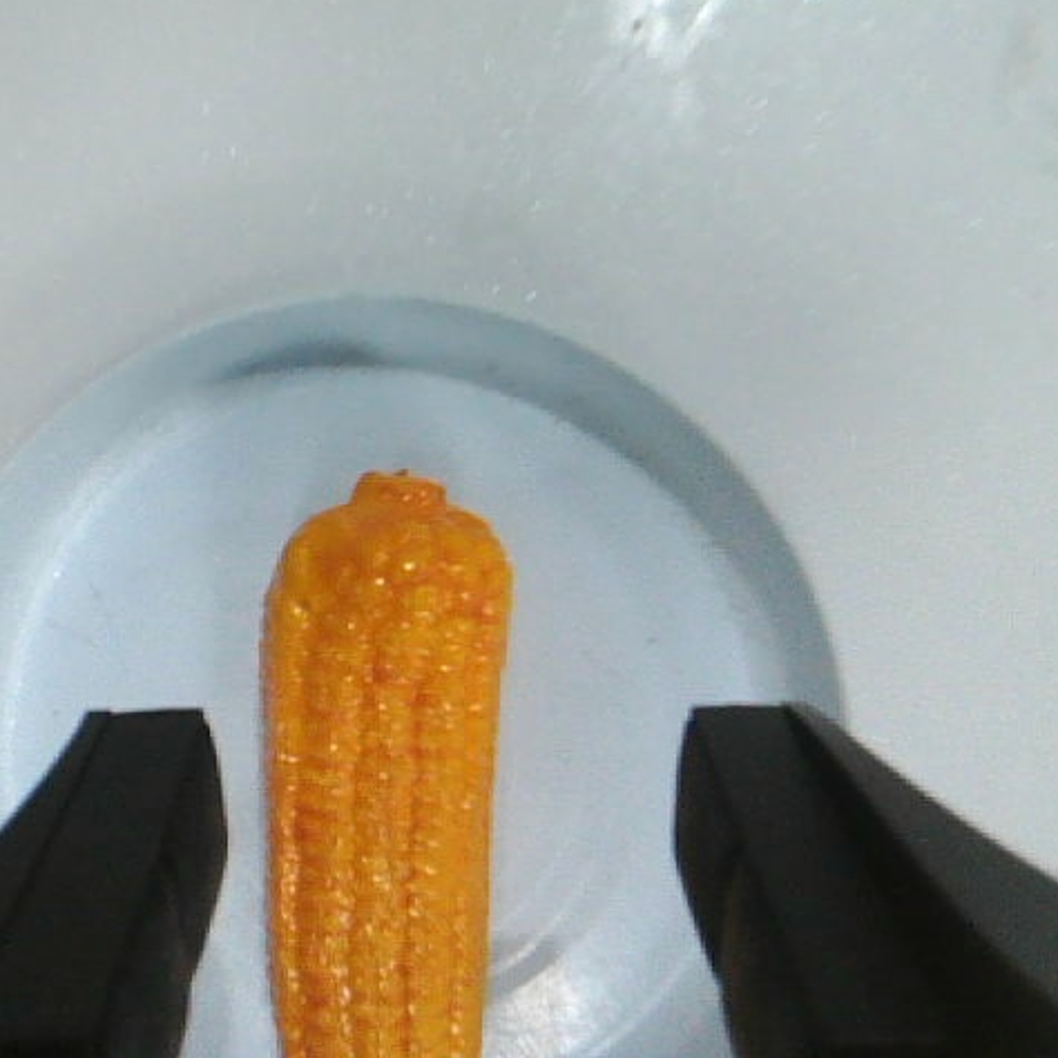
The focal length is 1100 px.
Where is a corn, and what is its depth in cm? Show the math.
Position in the image: (387, 606)
Endpoints: (268, 759), (491, 773)
Span in the image = √((491 - 268)² + (773 - 759)²) = 223 px
Physical span ≈ 3.8 cm
Distance from the camera = focal length × physical span / span in the image = 1100 × 3.8 / 223 = 18.7 cm
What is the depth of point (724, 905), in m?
0.10
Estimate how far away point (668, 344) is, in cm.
22.2
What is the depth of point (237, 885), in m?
0.23
